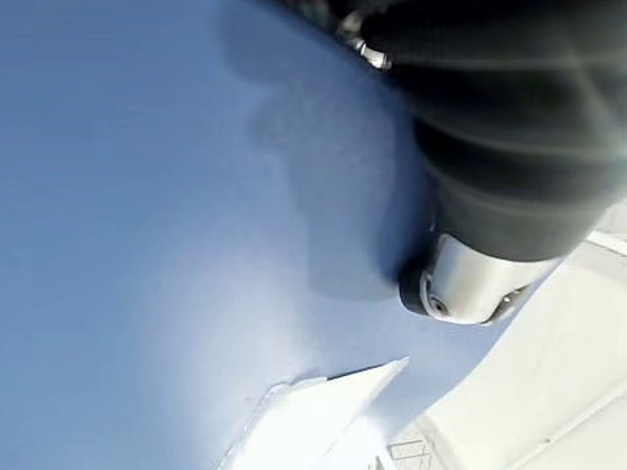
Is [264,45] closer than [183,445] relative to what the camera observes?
Yes

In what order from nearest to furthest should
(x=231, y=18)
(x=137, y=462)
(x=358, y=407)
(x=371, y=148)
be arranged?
1. (x=231, y=18)
2. (x=371, y=148)
3. (x=137, y=462)
4. (x=358, y=407)

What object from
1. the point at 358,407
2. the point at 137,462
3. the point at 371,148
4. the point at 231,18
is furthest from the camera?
the point at 358,407

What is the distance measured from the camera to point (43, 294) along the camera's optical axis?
6.8 centimetres

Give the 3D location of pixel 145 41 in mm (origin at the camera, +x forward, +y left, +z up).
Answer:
(55, 22, 26)

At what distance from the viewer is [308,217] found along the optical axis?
8.7 centimetres

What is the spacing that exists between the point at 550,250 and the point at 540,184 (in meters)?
0.017

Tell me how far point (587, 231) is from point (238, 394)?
0.092 m

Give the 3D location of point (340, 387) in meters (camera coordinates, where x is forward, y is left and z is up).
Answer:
(0.140, -0.009, -0.052)

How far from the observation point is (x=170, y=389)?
9.9 centimetres

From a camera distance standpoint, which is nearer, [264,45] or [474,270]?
[264,45]

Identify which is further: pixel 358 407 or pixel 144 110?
pixel 358 407

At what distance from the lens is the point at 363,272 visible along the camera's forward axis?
0.107m

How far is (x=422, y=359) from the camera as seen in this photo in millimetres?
157

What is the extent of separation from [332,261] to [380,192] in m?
0.020

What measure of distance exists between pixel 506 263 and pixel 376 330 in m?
0.055

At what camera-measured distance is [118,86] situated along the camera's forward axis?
5.6 cm

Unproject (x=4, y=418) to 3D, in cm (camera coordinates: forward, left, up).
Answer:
(7.9, 6.2, -3.7)

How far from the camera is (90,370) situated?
3.27 inches

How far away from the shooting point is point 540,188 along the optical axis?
0.068 metres

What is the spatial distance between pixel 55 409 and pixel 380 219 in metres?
0.083

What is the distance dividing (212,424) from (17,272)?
0.075m

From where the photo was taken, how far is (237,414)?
0.393 ft
